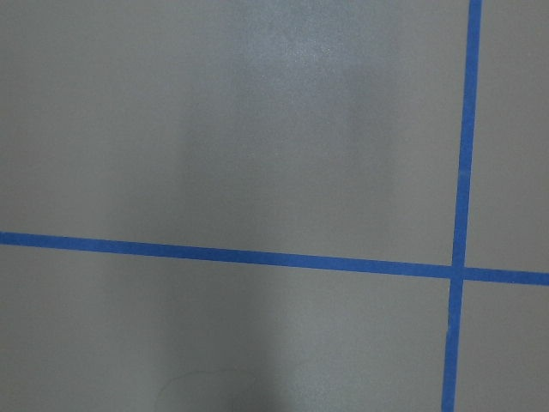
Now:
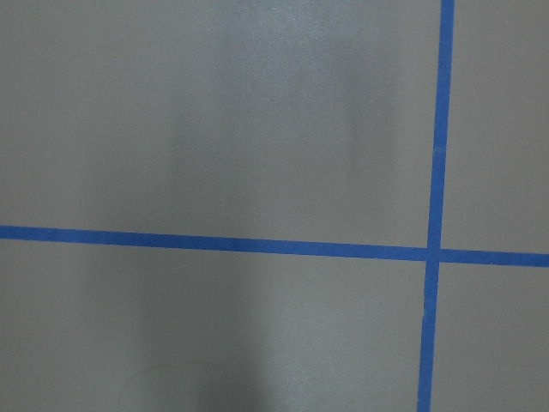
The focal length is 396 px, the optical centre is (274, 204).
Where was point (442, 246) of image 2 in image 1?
[466, 265]
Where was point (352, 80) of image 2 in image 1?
[383, 106]
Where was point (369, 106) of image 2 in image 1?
[398, 130]
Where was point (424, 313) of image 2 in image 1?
[448, 329]
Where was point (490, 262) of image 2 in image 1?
[511, 281]
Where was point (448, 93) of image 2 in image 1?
[472, 120]
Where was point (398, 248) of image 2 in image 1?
[424, 265]
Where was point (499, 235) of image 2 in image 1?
[521, 255]
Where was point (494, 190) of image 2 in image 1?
[516, 212]
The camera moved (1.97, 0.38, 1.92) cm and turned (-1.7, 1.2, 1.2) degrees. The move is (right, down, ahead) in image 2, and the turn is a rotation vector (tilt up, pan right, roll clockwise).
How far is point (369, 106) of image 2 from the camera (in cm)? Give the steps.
In image 1: (398, 130)
Lens distortion: small
Corrected for the turn = (398, 130) rotated by (1.7, -1.2, -1.2) degrees = (388, 116)
Shift in x = 388 - 369 = 19 px
Pixels from centre = 388 - 274 = 114 px
Depth = (focal length * move right - pixels from centre * move ahead) / shift = (396 * 1.97 - 114 * 1.92) / 19 = (780.12 - 218.88) / 19 = 561.24 / 19 = 29.5 cm
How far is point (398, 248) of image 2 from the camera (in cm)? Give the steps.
In image 1: (424, 265)
Lens distortion: small
Corrected for the turn = (424, 265) rotated by (1.7, -1.2, -1.2) degrees = (415, 250)
Shift in x = 415 - 398 = 17 px
Pixels from centre = 415 - 274 = 141 px
Depth = (focal length * move right - pixels from centre * move ahead) / shift = (396 * 1.97 - 141 * 1.92) / 17 = (780.12 - 270.72) / 17 = 509.4 / 17 = 30.0 cm
